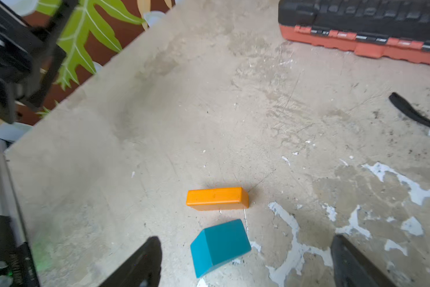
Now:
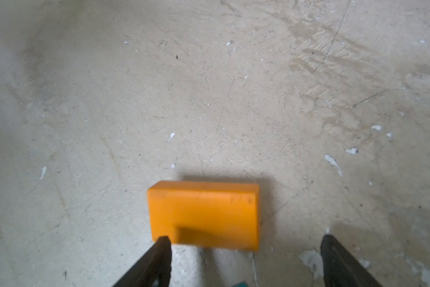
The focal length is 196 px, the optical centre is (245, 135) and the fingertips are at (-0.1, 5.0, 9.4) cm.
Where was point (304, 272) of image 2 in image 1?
[270, 212]
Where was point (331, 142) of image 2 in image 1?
[285, 150]
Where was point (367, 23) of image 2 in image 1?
[305, 91]
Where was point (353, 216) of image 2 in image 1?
[294, 184]
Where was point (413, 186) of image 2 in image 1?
[324, 168]
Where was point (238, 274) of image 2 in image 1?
[236, 216]
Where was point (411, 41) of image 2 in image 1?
[326, 100]
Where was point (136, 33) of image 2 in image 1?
[185, 101]
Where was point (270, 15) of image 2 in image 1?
[256, 89]
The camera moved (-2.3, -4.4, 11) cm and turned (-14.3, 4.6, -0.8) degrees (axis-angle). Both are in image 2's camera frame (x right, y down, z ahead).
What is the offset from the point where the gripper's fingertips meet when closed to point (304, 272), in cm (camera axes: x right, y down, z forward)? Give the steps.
Match in image 1: (270, 212)
Lens distortion: small
With the camera's turn undone = (270, 212) rotated by (14.3, -4.6, 0.8) degrees = (252, 159)
Shift in y = 159 - 272 = -113 px
Pixels from centre = 159 - 135 = 24 px
Depth = (focal length * move down - pixels from centre * move ahead) / shift = (196 * (-4.4) - 24 * 11) / (-113) = (-862.4 - 264) / (-113) = -1126.4 / (-113) = 10.0 cm
Right of the camera ≈ 3.0 cm
Down from the camera ≈ 6.6 cm
From the fingertips = (right, down, depth) - fingertips = (3.0, 6.6, 10.0) - (-0.1, 5.0, 9.4) = (3.1, 1.6, 0.6) cm
Between the fingers? maybe
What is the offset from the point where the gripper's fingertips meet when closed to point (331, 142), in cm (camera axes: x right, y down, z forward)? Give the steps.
Match in image 1: (285, 150)
Lens distortion: small
With the camera's turn undone = (285, 150) rotated by (14.3, -4.6, 0.8) degrees = (269, 101)
Shift in x = 269 - 331 = -62 px
Pixels from centre = 269 - 245 = 24 px
Depth = (focal length * move right - pixels from centre * move ahead) / shift = (196 * (-2.3) - 24 * 11) / (-62) = (-450.8 - 264) / (-62) = -714.8 / (-62) = 11.5 cm
Right of the camera = (x - centre x) * depth / focal length = (331 - 245) * 11.5 / 196 = 5.0 cm
Down from the camera = (y - centre y) * depth / focal length = (142 - 135) * 11.5 / 196 = 0.4 cm
From the fingertips = (right, down, depth) - fingertips = (5.0, 0.4, 11.5) - (-0.1, 5.0, 9.4) = (5.1, -4.6, 2.1) cm
Between the fingers? no
